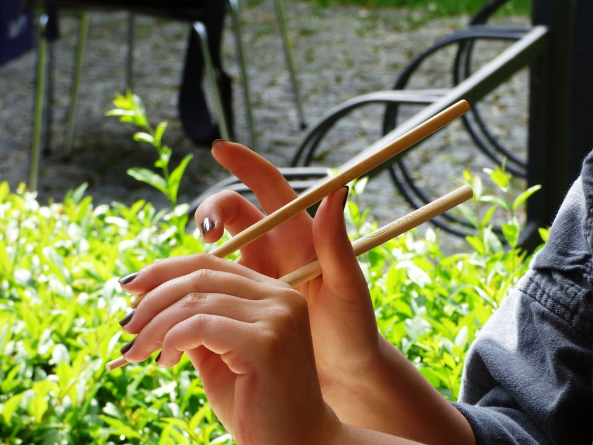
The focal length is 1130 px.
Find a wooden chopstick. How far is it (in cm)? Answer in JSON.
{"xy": [370, 240], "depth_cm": 65.8}
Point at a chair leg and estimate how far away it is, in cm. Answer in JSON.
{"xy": [39, 104], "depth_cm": 231.5}
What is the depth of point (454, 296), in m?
0.96
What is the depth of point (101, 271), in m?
1.02
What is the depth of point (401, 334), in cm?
87.1
